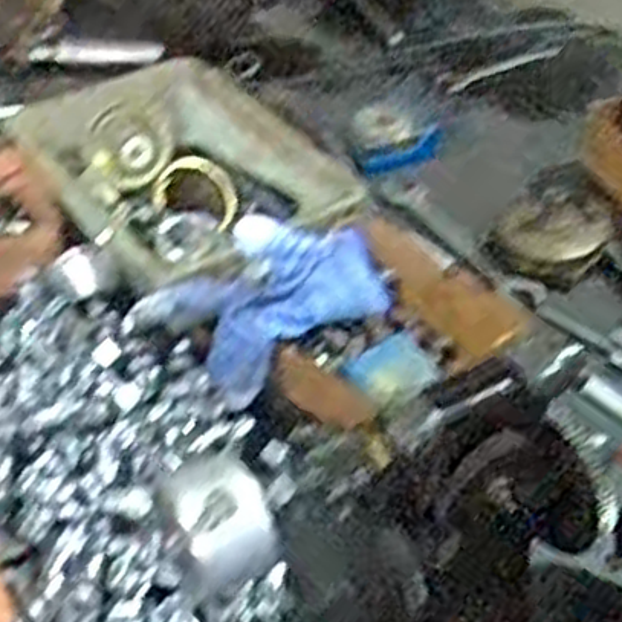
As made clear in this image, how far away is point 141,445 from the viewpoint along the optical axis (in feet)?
1.98

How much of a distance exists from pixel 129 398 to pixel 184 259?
12.6 centimetres

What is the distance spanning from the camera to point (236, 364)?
0.65m

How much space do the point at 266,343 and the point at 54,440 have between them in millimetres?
145

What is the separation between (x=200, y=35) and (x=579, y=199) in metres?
0.56

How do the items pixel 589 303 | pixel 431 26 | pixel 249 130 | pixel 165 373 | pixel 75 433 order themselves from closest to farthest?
pixel 75 433, pixel 165 373, pixel 589 303, pixel 249 130, pixel 431 26

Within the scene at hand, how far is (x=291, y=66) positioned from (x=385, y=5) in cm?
11.9

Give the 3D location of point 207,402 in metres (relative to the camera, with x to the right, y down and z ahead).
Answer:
(-0.065, 0.057, 0.644)

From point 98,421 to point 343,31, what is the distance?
0.64 metres

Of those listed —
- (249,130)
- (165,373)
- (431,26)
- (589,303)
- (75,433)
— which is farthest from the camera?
(431,26)

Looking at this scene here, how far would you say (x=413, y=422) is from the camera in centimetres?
43.4

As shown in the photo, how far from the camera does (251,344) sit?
64.7cm

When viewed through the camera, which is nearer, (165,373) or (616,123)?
(165,373)

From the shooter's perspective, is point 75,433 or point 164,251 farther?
point 164,251

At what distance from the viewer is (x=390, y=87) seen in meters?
1.05

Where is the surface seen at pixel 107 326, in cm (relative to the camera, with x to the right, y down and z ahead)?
(-13.5, 1.0, 68.6)

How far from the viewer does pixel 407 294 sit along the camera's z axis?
2.405ft

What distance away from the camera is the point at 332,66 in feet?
3.56

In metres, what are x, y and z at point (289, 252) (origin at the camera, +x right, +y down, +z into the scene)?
(-0.014, -0.036, 0.647)

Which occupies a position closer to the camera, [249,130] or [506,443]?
[506,443]

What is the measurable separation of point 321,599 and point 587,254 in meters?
0.37

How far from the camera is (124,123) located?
0.83 meters

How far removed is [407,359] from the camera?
0.65 m
